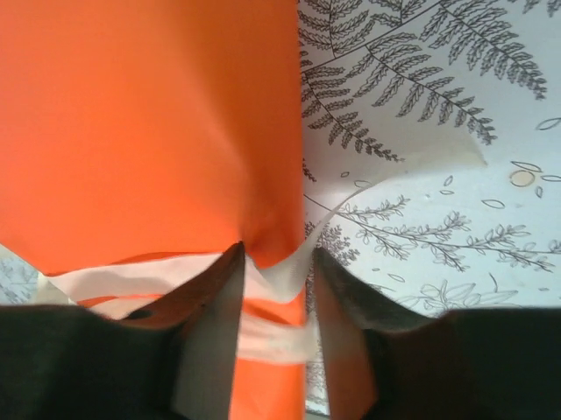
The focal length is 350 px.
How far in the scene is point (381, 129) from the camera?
0.14 metres

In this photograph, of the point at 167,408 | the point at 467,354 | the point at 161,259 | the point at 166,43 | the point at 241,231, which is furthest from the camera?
the point at 161,259

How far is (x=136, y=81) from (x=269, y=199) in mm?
72

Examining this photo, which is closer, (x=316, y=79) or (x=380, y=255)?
(x=316, y=79)

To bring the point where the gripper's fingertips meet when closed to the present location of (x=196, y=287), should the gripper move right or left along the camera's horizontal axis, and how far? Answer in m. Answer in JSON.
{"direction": "left", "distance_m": 0.022}

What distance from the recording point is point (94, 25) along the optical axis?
12.9 centimetres

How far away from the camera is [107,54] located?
0.438ft

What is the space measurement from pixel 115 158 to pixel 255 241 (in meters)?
0.08

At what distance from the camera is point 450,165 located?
0.13 meters

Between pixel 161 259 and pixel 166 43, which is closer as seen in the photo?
pixel 166 43

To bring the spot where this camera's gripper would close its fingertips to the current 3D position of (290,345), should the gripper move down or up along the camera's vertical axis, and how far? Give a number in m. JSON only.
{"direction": "down", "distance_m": 0.057}

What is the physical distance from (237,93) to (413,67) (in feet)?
0.20

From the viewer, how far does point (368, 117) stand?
5.26 inches

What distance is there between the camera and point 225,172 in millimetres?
146

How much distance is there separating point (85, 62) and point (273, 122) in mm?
81

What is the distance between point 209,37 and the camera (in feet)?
0.39

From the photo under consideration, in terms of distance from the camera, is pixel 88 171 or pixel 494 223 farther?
pixel 88 171

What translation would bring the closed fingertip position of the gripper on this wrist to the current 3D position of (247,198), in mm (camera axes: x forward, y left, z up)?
(1, 13, 24)

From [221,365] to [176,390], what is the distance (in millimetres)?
34

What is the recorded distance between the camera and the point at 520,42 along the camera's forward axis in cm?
10.3

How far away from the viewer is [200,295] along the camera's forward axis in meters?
0.09

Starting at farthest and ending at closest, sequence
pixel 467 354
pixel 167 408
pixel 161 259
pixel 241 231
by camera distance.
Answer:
pixel 161 259
pixel 241 231
pixel 167 408
pixel 467 354

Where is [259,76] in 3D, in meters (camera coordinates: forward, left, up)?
(0.122, 0.008, 0.047)

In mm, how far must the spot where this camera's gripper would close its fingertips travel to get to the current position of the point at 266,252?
17

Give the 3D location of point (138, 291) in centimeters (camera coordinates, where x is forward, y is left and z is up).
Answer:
(22.0, 9.2, -5.3)

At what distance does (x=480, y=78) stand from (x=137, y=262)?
0.629 feet

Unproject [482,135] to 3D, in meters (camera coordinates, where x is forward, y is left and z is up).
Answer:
(0.122, -0.072, 0.026)
